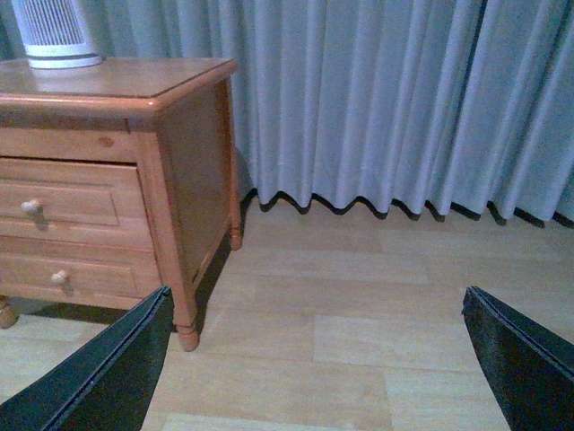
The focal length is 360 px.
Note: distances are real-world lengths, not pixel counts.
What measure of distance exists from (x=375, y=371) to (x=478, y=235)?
63.9 centimetres

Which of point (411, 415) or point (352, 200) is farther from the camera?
point (352, 200)

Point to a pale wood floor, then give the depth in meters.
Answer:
(359, 296), 0.865 meters

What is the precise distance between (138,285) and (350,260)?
1.867ft

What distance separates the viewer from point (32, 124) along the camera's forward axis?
489mm

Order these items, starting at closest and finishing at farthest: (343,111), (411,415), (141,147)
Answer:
(141,147)
(411,415)
(343,111)

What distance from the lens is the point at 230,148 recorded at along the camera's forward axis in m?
0.812

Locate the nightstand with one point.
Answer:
(126,77)

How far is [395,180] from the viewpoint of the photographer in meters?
1.116

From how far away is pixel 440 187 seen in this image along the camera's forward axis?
111.9 cm

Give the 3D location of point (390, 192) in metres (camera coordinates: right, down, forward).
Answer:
(0.318, -0.084, 1.099)

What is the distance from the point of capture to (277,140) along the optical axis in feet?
3.451

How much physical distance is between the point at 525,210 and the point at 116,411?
135.2 cm

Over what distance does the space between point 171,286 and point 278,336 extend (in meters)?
0.269

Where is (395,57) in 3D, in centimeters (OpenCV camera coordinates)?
(27.4, -41.0, 89.5)

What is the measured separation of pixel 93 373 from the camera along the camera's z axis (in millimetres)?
67

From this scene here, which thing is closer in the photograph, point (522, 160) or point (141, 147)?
point (141, 147)

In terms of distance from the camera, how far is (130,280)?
0.608m

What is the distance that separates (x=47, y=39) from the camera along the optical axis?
63.7 centimetres
